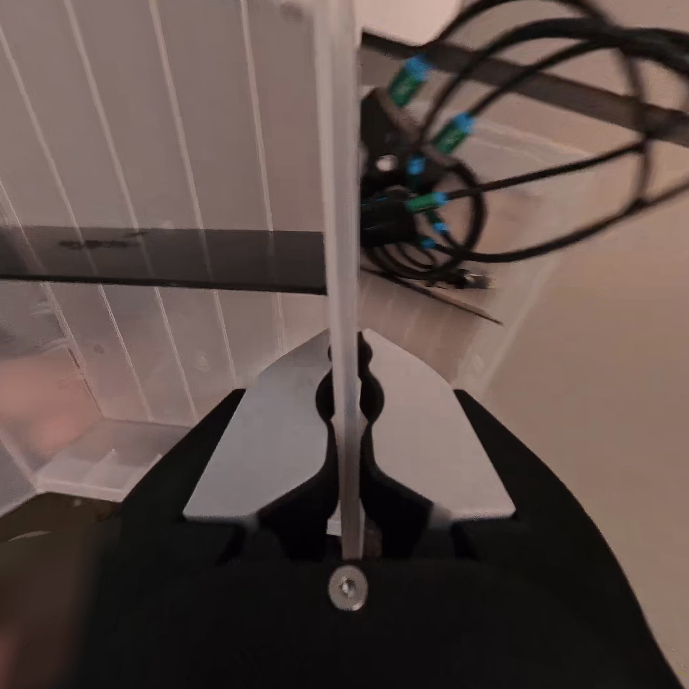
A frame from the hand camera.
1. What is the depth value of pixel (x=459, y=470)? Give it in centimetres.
7.1
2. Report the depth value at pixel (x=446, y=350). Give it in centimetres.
41.7
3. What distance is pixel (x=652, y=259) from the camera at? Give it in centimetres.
33.6
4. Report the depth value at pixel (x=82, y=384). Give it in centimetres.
22.6
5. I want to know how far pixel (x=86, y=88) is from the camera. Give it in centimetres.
14.5
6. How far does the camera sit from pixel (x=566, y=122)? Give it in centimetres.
33.6
